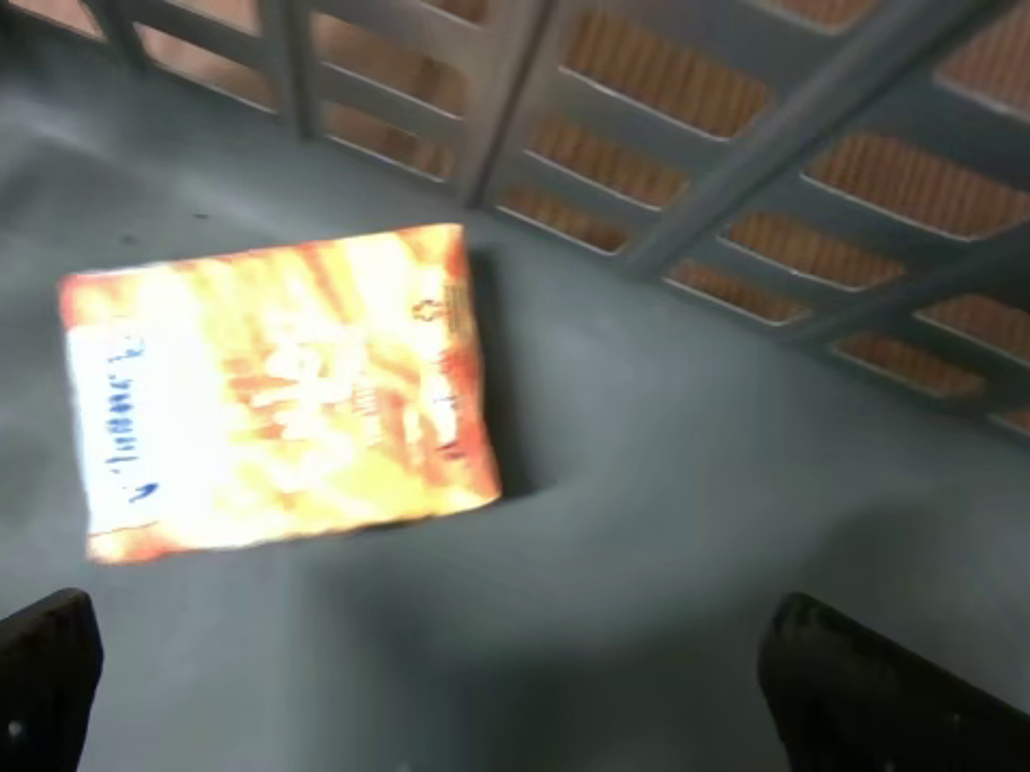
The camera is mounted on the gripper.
The width across the orange packet works out to 7.0cm.
Along the camera's viewing axis, the orange packet is 12.1cm out.
